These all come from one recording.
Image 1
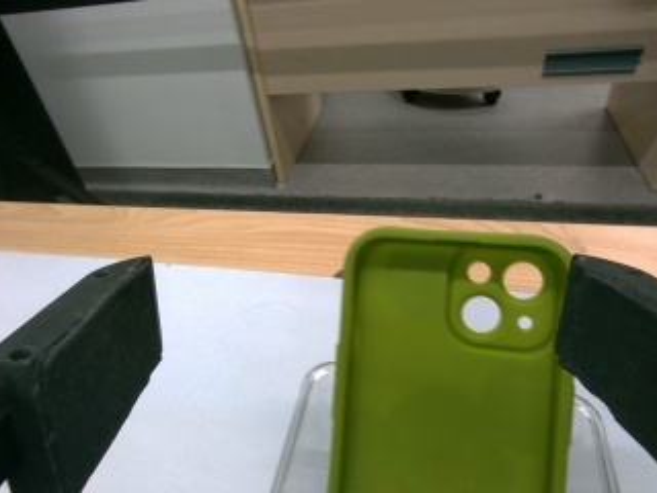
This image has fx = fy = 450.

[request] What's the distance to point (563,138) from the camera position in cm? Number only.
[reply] 158.6
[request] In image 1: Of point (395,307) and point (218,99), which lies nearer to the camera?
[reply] point (395,307)
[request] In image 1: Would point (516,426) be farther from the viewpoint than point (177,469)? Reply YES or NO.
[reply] NO
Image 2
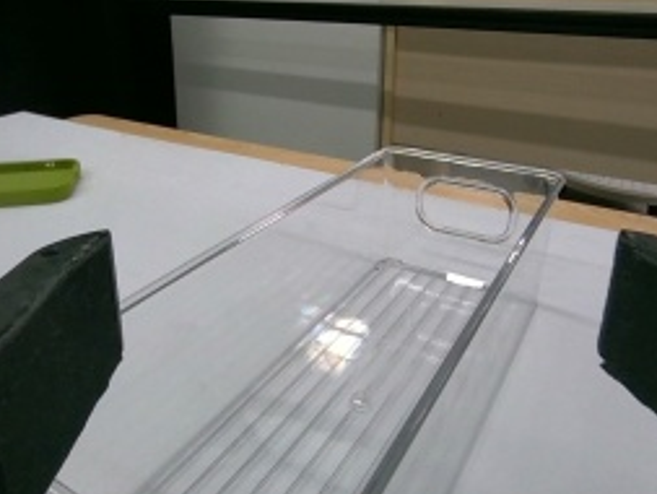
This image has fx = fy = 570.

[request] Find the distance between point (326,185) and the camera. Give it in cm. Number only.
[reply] 27.1
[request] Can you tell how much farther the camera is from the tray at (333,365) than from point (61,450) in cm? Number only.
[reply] 18.4
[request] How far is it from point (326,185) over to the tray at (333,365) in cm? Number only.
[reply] 8.4
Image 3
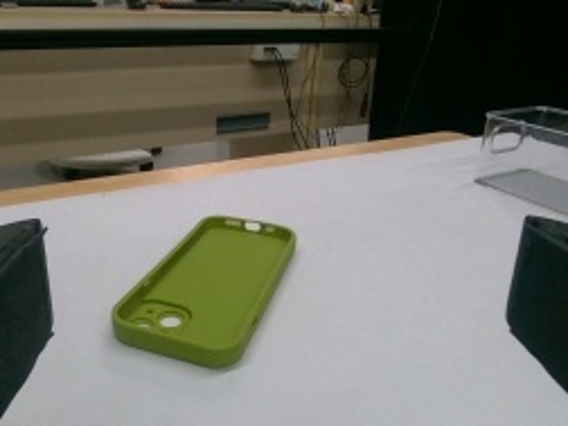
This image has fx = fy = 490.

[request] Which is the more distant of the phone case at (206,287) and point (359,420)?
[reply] phone case at (206,287)
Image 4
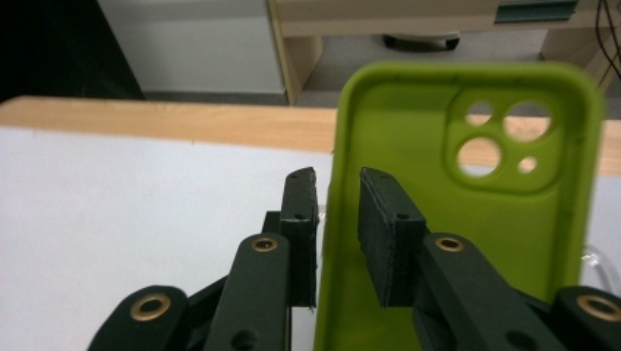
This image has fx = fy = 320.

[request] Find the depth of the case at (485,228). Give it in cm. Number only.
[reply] 10.4
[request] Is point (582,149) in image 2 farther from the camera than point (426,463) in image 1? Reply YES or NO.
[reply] YES
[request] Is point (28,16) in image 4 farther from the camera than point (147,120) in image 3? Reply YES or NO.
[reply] NO
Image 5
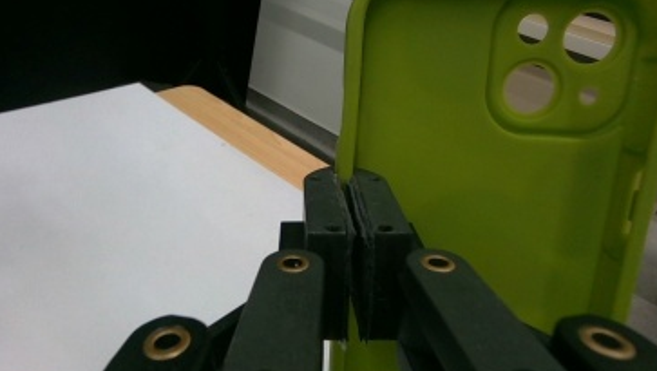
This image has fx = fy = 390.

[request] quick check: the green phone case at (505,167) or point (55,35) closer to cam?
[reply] green phone case at (505,167)
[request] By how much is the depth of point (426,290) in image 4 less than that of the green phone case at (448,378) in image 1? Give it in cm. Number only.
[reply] 9.0
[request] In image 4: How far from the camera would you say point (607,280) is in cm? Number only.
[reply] 16.0
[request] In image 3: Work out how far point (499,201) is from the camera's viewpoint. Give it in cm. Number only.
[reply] 49.9
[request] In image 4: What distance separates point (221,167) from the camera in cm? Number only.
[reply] 26.8
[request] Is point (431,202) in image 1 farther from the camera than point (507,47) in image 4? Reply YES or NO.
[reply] NO
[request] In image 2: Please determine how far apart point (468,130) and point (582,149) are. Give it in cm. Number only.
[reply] 28.1
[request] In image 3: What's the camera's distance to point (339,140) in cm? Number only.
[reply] 192.2
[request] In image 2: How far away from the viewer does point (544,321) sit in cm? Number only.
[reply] 29.6
